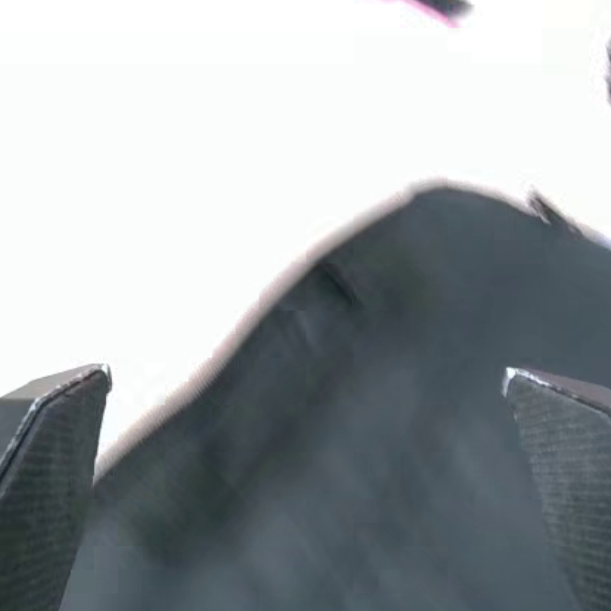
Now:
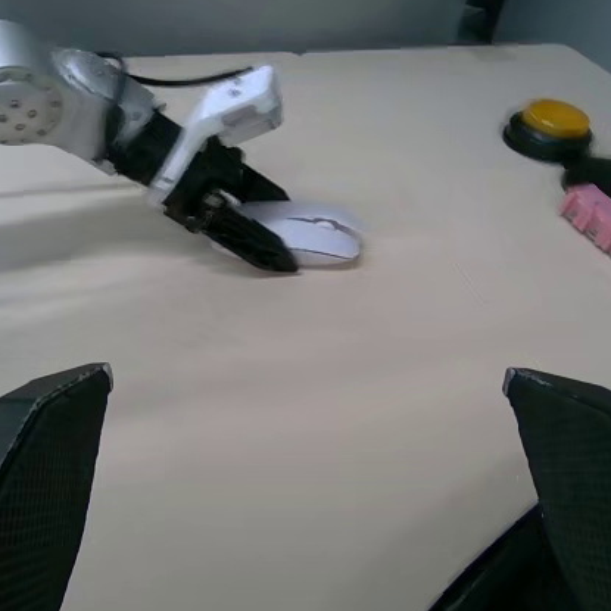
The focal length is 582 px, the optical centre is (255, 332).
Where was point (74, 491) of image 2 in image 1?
on the gripper
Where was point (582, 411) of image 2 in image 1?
on the gripper
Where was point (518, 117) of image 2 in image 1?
out of view
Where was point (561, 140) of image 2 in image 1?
out of view
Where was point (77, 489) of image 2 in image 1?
on the gripper
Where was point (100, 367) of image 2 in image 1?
on the gripper
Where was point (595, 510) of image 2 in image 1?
on the gripper
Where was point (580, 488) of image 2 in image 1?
on the gripper
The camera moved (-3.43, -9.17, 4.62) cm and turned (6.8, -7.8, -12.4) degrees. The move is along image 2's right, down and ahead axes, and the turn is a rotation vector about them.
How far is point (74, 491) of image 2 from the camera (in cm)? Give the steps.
Same point in image 1: it moves with the camera, so can't triangulate
Estimated depth ≈ 8.5 cm
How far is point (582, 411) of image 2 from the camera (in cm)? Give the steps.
Same point in image 1: it moves with the camera, so can't triangulate
Estimated depth ≈ 8.2 cm
